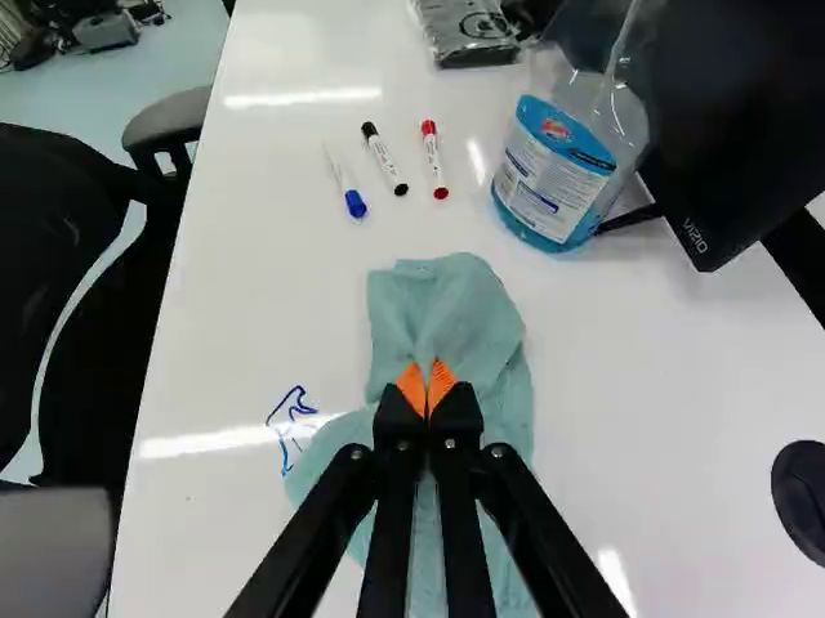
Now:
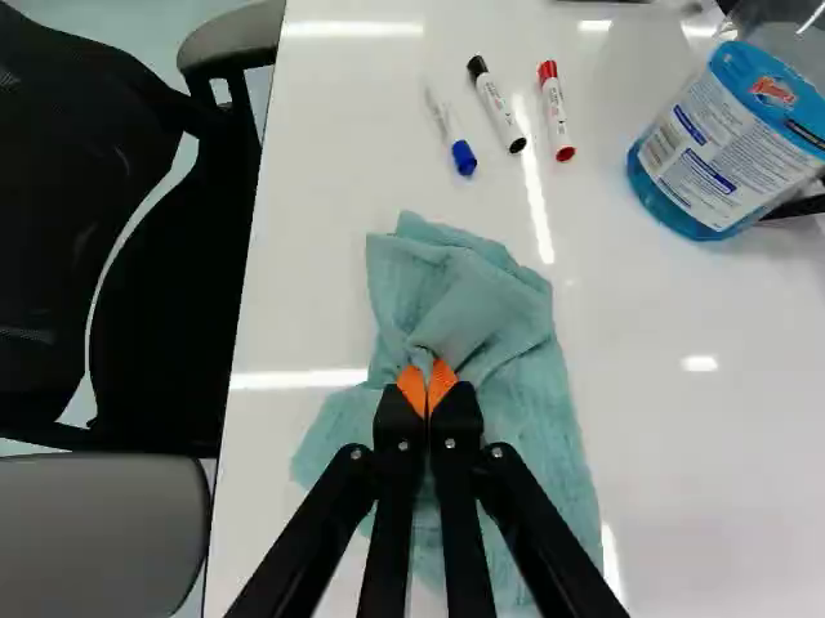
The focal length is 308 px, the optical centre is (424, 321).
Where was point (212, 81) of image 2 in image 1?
[156, 155]
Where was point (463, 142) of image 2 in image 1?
[353, 191]
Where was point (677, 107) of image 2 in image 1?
[507, 149]
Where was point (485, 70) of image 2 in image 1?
[375, 132]
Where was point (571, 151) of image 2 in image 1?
[445, 190]
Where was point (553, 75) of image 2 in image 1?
[431, 131]
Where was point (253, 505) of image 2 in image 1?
[157, 526]
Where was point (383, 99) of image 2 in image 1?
[289, 162]
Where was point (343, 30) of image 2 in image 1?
[258, 108]
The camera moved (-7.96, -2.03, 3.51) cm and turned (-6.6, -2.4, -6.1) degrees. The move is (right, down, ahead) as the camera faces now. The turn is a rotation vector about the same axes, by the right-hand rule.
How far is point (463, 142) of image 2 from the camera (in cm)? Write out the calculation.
Same point in image 1: (353, 191)
Lens distortion: small
With the camera's turn undone = (353, 191) rotated by (6.6, 2.4, 6.1) degrees = (379, 142)
Parallax in x = 379 − 463 = -84 px
Pixels from centre = 379 − 424 = -45 px
Depth = (focal length × move right − pixels from centre × move ahead) ÷ parallax = (308 × (-7.96) − (-45) × 3.51) ÷ (-84) = (-2451.68 − (-157.95)) ÷ (-84) = -2293.73 ÷ (-84) = 27.3 cm
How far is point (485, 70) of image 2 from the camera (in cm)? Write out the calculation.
Same point in image 1: (375, 132)
Lens distortion: small
With the camera's turn undone = (375, 132) rotated by (6.6, 2.4, 6.1) degrees = (408, 76)
Parallax in x = 408 − 485 = -77 px
Pixels from centre = 408 − 424 = -16 px
Depth = (focal length × move right − pixels from centre × move ahead) ÷ parallax = (308 × (-7.96) − (-16) × 3.51) ÷ (-77) = (-2451.68 − (-56.16)) ÷ (-77) = -2395.52 ÷ (-77) = 31.1 cm
